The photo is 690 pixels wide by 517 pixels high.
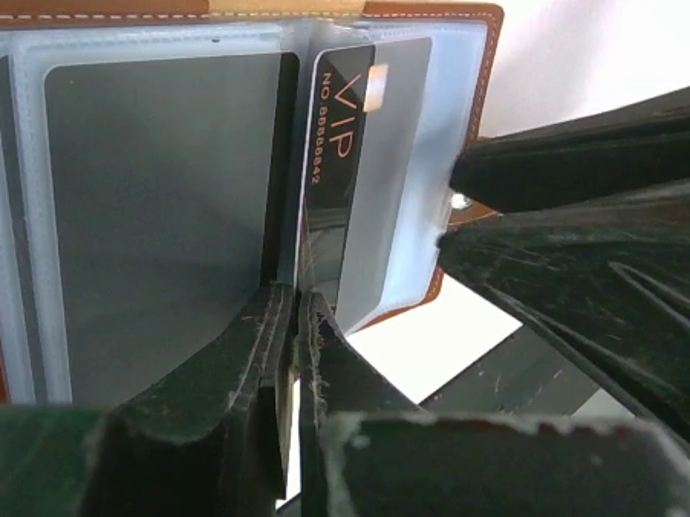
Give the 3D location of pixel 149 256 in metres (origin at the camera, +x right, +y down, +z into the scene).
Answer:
(-0.042, -0.001, 0.128)

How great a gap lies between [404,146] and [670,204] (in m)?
0.069

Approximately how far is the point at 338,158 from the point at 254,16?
0.132 feet

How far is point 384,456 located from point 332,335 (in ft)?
0.246

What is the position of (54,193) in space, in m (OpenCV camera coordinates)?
(-0.054, -0.012, 0.107)

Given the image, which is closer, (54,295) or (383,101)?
(54,295)

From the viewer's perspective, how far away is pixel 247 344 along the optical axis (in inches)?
3.99

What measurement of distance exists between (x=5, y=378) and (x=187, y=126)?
65mm

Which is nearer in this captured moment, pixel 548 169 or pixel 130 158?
pixel 130 158

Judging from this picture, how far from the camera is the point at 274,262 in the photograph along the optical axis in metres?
0.155

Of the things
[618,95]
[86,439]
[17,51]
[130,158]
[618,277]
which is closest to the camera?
[86,439]

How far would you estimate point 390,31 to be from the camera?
146 mm

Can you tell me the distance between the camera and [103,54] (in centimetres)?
10.2

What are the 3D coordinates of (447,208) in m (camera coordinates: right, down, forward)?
(0.034, -0.017, 0.199)

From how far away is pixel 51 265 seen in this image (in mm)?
114

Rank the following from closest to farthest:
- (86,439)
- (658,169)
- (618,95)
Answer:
(86,439) < (658,169) < (618,95)

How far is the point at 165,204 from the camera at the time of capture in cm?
12.4

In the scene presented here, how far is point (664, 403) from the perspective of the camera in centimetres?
14.5

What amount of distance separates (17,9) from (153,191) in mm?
41

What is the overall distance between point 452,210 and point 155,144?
112mm

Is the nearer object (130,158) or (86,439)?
(86,439)

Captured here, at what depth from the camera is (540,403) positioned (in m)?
0.374

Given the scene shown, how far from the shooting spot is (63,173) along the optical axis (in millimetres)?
107
